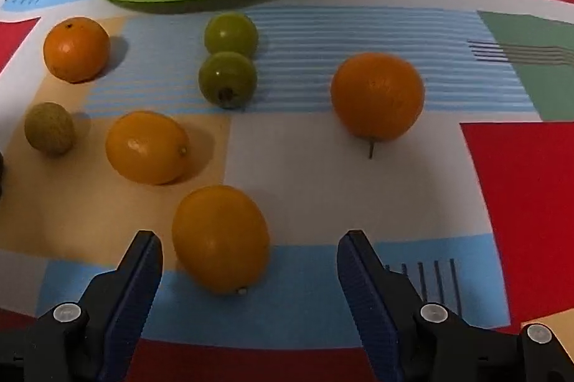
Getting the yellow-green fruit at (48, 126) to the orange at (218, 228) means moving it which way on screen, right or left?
right
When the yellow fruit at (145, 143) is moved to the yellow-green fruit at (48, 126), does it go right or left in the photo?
left
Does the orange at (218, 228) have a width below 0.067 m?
yep
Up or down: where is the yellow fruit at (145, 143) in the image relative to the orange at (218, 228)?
up
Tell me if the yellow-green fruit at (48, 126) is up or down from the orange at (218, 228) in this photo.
up
